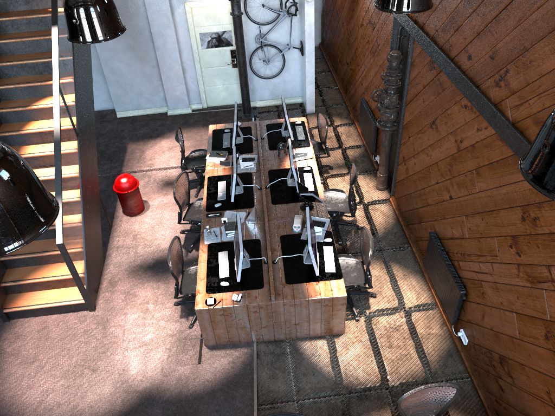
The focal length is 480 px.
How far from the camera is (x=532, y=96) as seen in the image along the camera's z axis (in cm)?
378

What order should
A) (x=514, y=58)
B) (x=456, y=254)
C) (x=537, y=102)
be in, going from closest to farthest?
(x=537, y=102)
(x=514, y=58)
(x=456, y=254)

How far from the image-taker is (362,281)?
5993 mm

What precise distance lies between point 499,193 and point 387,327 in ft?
7.75

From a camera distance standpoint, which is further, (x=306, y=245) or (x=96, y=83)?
(x=96, y=83)

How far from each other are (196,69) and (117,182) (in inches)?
142

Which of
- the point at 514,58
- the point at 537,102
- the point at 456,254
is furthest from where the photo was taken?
the point at 456,254

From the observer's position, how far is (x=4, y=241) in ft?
5.93

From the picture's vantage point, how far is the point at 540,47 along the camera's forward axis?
3.61 metres

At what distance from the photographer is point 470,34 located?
4656 mm

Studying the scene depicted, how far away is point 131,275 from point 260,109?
5.05m

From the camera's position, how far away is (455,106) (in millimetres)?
5180

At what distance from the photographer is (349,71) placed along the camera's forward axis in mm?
9935

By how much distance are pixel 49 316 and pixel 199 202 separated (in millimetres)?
2584

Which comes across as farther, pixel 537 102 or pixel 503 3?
pixel 503 3

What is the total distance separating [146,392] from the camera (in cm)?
550

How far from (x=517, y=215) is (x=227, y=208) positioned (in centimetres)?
382

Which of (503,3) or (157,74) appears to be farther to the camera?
(157,74)

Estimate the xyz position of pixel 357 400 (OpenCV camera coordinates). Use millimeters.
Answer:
(889, 2122, 5308)

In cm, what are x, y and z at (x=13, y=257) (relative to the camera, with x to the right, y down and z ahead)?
(-350, 66, 638)

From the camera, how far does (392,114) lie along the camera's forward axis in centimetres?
711

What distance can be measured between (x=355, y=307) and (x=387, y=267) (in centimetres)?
85

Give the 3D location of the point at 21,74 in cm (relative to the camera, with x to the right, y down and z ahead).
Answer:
(-368, -193, 693)
